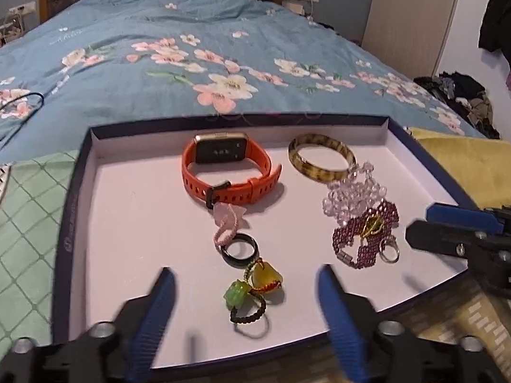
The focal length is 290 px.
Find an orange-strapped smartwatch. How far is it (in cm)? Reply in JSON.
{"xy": [217, 146], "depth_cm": 22.6}
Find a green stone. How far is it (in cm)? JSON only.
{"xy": [236, 295], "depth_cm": 14.5}
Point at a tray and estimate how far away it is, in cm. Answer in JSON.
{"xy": [132, 222], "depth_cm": 18.4}
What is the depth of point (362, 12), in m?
2.093
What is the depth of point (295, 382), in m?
0.123
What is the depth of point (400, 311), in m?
0.140
